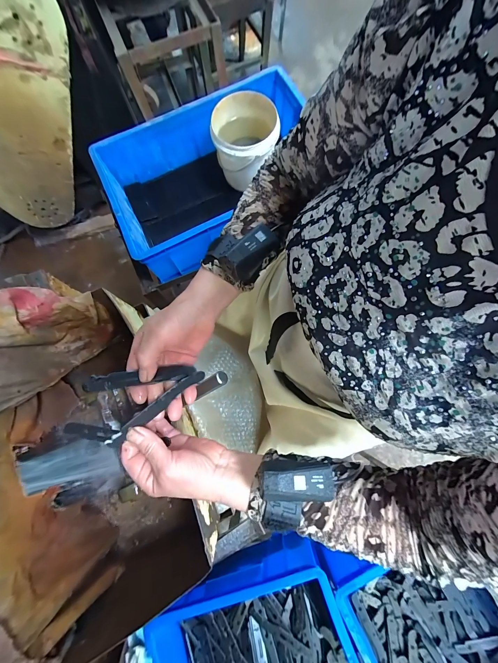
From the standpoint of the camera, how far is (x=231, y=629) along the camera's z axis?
456 millimetres

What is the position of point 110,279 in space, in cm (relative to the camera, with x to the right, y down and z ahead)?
(-78.8, -29.5, 145.8)

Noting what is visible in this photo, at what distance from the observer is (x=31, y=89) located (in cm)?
79.4

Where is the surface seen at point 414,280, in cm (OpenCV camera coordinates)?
(11.2, -3.4, 17.3)

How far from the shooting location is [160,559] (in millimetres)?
482

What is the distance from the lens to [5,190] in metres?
1.032

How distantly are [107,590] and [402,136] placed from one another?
27.29 inches

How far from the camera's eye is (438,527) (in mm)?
213

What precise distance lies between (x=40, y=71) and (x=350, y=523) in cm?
130.2

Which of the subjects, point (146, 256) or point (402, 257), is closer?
point (402, 257)

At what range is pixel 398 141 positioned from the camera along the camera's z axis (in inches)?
6.89

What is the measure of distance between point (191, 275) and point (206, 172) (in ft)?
1.147

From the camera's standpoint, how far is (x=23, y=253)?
1390 millimetres

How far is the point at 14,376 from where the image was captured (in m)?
0.409

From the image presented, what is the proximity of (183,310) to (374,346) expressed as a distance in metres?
0.197

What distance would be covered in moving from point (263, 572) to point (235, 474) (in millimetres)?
287

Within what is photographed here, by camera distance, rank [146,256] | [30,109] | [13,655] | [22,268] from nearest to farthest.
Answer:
[13,655] < [146,256] < [30,109] < [22,268]

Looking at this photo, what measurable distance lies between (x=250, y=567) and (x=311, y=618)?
157 millimetres

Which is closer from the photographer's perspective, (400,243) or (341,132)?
(400,243)

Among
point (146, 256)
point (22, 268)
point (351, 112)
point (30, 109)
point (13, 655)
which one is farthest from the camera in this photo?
point (22, 268)

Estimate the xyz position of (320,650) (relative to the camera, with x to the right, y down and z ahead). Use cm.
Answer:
(12.5, 55.9, 45.0)

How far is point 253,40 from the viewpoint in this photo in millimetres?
1811
